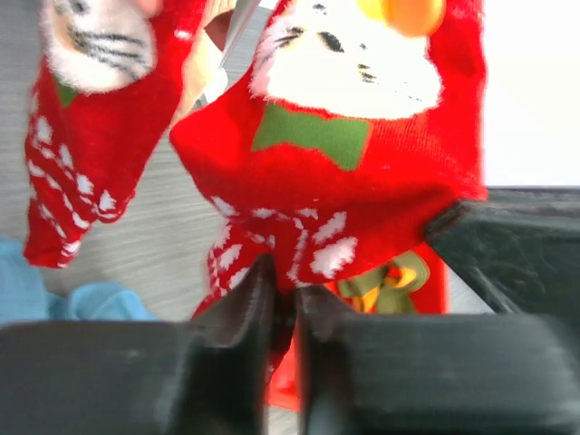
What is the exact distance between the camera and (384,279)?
0.534 metres

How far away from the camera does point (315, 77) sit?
8.8 cm

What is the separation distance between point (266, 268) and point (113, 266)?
306mm

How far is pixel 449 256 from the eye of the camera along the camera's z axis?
0.082 metres

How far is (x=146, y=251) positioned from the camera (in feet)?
1.289

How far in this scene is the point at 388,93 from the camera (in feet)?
0.285

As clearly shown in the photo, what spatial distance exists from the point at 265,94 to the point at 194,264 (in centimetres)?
35.6

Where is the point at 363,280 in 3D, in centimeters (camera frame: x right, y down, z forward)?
(10.6, 8.9, 51.8)

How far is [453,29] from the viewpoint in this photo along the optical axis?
0.095 meters

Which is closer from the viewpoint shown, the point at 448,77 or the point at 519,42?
the point at 448,77

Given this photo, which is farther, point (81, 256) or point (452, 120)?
point (81, 256)

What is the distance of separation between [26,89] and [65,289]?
8.79 inches

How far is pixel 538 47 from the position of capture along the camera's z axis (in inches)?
26.19

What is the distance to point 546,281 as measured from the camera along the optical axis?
0.265ft

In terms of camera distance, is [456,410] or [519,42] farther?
[519,42]

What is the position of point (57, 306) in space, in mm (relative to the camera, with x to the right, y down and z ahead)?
(-199, 74, 300)

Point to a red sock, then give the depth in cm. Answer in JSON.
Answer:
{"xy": [362, 181], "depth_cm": 8.3}

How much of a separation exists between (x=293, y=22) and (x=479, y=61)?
50 millimetres
